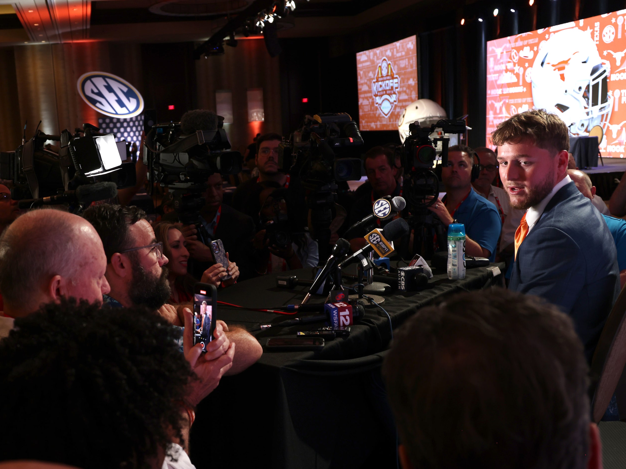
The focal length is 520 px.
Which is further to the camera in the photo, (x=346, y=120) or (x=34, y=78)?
(x=34, y=78)

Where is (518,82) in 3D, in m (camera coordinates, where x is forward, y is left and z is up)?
(6.47, -2.55, 1.89)

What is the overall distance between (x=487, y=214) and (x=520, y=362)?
2.71 m

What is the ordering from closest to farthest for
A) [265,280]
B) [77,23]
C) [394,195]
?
[265,280]
[394,195]
[77,23]

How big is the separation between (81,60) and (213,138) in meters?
8.07

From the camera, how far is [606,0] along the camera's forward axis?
529 centimetres

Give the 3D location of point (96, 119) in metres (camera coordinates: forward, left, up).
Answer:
(8.39, 3.50, 1.85)

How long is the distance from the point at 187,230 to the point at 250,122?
9.32m

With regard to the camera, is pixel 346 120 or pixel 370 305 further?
pixel 346 120

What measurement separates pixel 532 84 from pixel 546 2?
0.92m

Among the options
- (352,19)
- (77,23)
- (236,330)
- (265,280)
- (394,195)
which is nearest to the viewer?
(236,330)

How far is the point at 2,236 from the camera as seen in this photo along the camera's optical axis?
1.32 m

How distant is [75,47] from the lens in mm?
8953

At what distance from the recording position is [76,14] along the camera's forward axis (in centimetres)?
653

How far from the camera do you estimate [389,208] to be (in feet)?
7.64

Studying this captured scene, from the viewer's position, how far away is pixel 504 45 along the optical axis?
6.74 m

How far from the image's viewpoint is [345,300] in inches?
82.9

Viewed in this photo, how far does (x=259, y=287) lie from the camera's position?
245 centimetres

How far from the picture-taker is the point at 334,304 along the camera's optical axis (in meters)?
1.95

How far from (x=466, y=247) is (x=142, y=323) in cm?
246

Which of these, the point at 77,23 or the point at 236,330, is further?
the point at 77,23

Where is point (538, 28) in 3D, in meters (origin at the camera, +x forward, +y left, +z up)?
(6.12, -2.64, 2.42)

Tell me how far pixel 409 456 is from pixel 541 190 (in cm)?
151
